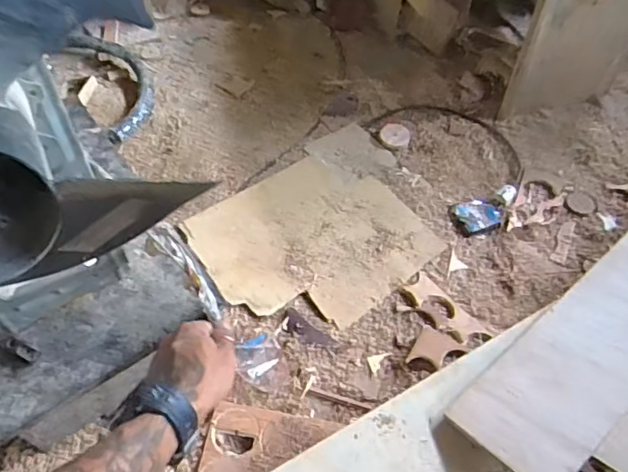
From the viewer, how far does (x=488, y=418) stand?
73.2 centimetres

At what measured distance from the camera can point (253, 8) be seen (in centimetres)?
162.6

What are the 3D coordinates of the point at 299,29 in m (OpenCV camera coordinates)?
(-0.041, -0.607, 1.563)

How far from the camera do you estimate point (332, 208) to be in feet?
3.464

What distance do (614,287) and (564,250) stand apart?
0.499ft

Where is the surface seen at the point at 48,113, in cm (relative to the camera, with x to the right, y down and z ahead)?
(-19.9, -9.2, 39.9)

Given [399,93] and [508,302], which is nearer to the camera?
[508,302]

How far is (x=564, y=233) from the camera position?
1.036 meters

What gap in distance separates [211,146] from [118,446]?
90.1 centimetres

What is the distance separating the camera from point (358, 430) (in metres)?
0.736

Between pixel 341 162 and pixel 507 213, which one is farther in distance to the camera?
pixel 341 162

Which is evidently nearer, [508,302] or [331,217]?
[508,302]

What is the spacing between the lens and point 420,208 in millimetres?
1048

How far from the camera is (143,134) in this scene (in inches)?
47.70

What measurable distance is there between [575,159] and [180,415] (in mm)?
1051

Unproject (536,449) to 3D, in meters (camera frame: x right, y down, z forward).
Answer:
(0.287, 0.276, 0.685)

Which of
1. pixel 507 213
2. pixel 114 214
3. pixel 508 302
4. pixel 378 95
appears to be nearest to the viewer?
pixel 114 214

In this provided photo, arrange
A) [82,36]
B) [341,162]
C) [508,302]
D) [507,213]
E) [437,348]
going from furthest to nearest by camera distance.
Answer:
[82,36] → [341,162] → [507,213] → [508,302] → [437,348]

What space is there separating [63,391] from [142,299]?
0.377ft

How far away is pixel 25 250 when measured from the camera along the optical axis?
0.325 m

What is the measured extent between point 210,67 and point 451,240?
32.94 inches

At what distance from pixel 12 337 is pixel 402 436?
19.72 inches

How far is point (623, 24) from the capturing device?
1.145 m
